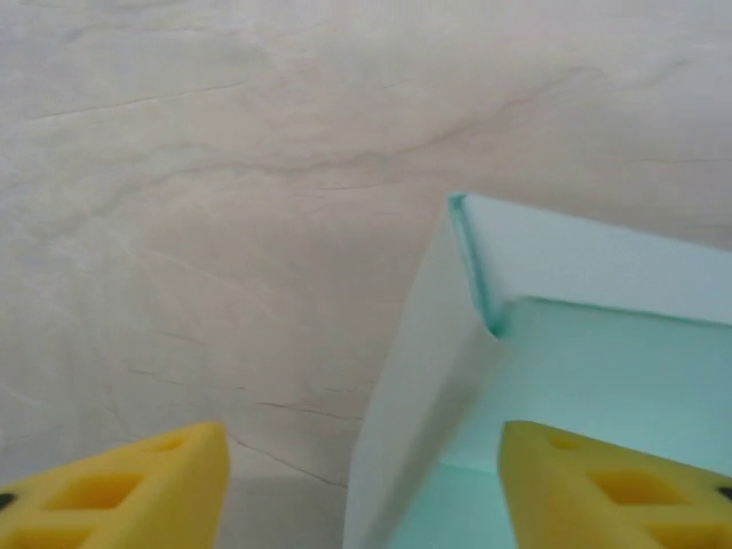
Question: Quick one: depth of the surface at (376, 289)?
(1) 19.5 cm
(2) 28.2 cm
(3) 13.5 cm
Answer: (1) 19.5 cm

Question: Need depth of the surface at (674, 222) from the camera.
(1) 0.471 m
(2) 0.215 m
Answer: (2) 0.215 m

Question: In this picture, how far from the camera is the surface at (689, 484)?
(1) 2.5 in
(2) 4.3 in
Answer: (1) 2.5 in

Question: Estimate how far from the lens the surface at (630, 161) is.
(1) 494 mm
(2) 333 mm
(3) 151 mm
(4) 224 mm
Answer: (4) 224 mm

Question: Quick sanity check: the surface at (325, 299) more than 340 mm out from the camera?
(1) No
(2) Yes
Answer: (1) No

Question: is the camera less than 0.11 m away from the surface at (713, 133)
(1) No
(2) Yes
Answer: (1) No

